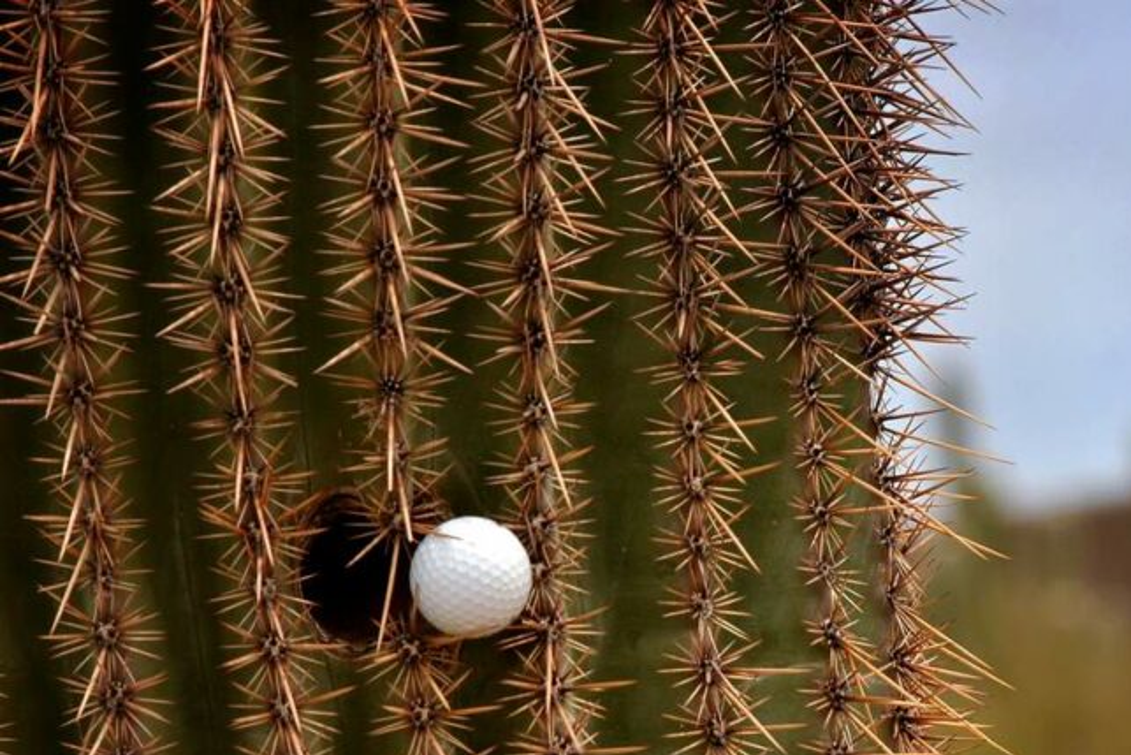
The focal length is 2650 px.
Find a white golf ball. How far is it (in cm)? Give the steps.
Position in the image: (470, 578)
Edge pixels: (426, 616), (518, 537)
Apparent size = √((518 - 426)² + (616 - 537)²) = 121 px
Physical size ≈ 4.2 cm
Distance = focal length × physical size / apparent size = 2650 × 4.2 / 121 = 92.0 cm
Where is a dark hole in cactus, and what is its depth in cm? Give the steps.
Position in the image: (347, 569)
Edge pixels: (328, 491), (366, 645)
Apparent size = √((366 - 328)² + (645 - 491)²) = 159 px
Physical size ≈ 5.8 cm
Distance = focal length × physical size / apparent size = 2650 × 5.8 / 159 = 96.7 cm
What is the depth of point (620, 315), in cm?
97.3
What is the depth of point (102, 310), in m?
0.969
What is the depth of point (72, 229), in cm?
95.6
